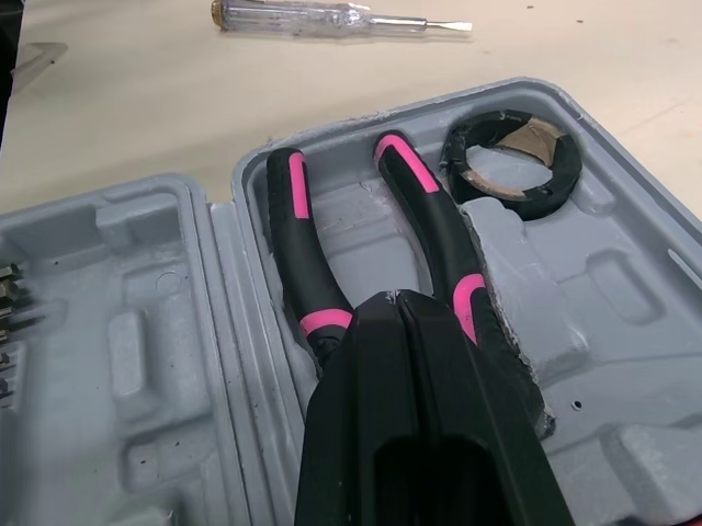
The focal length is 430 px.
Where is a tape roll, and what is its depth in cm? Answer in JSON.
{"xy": [522, 132], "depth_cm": 14.9}
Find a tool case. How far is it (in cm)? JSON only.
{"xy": [159, 378], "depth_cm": 11.1}
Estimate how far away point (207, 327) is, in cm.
10.8
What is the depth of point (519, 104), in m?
0.152
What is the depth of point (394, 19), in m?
0.210
